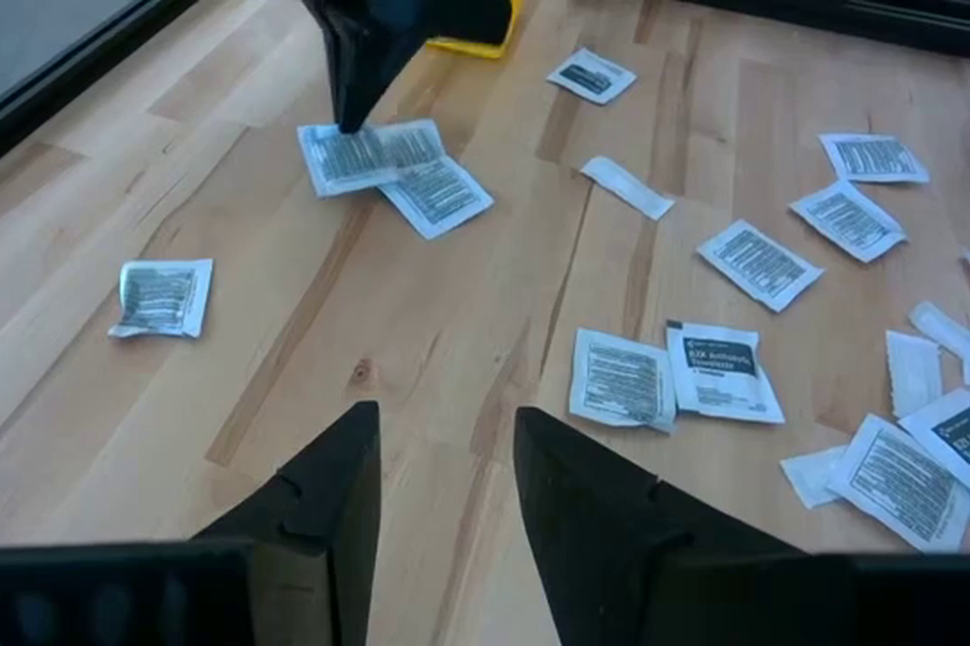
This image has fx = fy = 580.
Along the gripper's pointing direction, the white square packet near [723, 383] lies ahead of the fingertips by 16.6 cm.
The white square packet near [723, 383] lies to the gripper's right.
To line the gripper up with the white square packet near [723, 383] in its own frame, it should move 14.9 cm to the right and 6.9 cm down.
